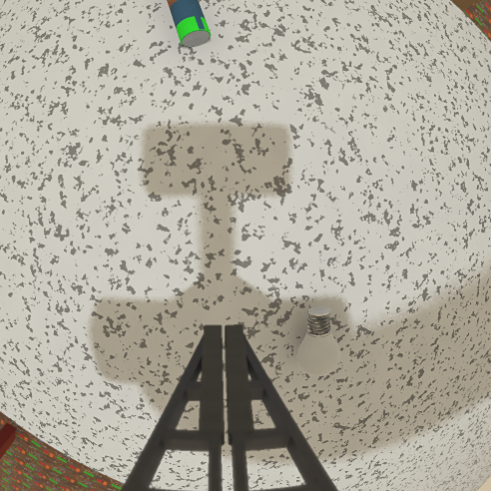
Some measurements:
How far should you strafe to line up with the battery? Give it in cm.
left 2.1cm
Is it a move to the right to line the TCP up with point x=45, y=345?
nope
What planar move lines the claw up with the bulb, no forward motion? Give it in cm.
right 5.4cm, down 4.5cm
Estimate the camera's range to the battery. Give it in cm.
12.8cm
Move the end effector until it points at point x=419, y=4 — how far in each direction, sideways and vertical? Give it in cm.
right 16.7cm, up 19.0cm
In the approach direction, what's the distance between the fingertips and the bulb? Give it in cm.
3.6cm
How far does the hand have to reach forward to get level with point x=45, y=345? Give it in cm.
4.9cm
